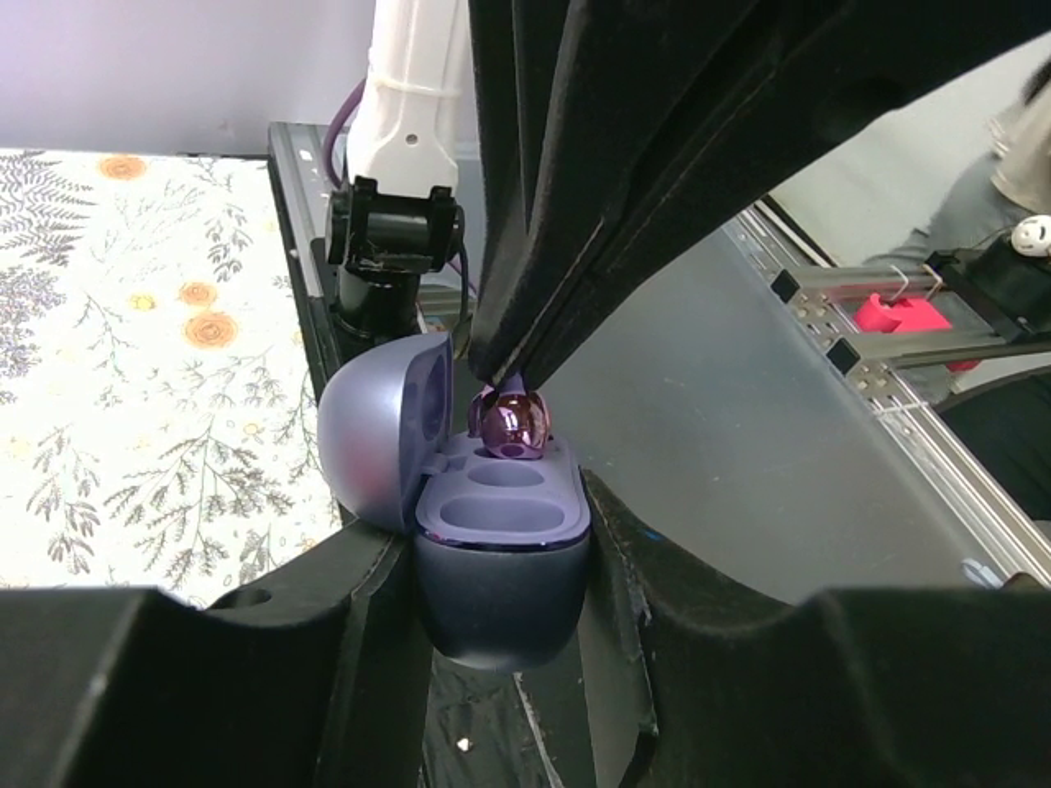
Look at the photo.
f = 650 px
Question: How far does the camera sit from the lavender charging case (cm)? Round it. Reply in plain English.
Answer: From the viewpoint of this photo, the lavender charging case is 10 cm away.

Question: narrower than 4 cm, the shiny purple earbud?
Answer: Yep.

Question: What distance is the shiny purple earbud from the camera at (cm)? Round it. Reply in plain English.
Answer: Measured from the camera, the shiny purple earbud is 12 cm away.

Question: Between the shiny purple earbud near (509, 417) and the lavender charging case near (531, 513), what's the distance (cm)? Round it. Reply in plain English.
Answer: The distance of the shiny purple earbud near (509, 417) from the lavender charging case near (531, 513) is about 3 cm.

